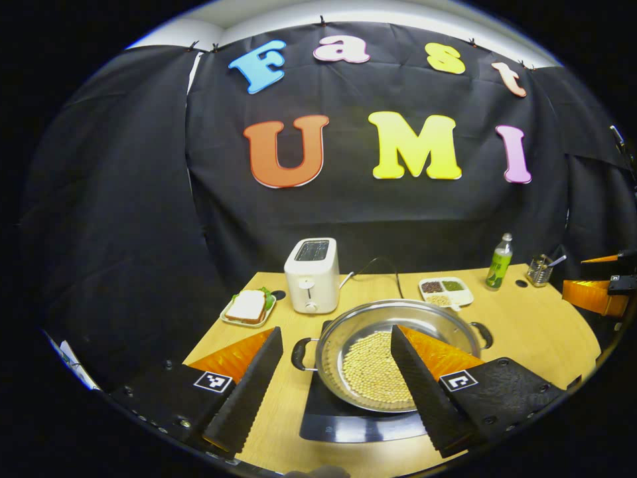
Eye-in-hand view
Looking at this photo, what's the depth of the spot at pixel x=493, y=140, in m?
0.545 meters.
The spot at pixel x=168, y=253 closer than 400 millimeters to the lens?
No.
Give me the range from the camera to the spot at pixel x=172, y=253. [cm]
68.1 centimeters.
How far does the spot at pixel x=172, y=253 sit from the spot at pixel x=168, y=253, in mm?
19 millimeters.
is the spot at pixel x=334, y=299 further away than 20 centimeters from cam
Yes.
